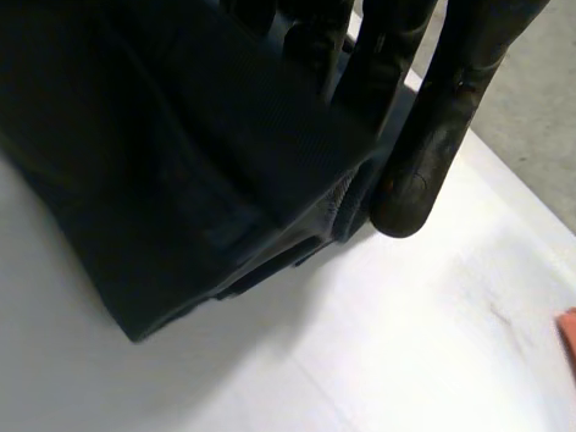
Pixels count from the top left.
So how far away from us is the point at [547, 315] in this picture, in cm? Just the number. 33.4
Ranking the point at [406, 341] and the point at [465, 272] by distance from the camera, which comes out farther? point at [465, 272]
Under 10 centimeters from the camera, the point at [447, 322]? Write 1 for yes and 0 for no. 0
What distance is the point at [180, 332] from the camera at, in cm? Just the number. 13.1
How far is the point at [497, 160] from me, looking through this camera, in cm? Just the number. 60.3
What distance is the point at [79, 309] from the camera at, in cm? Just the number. 11.6
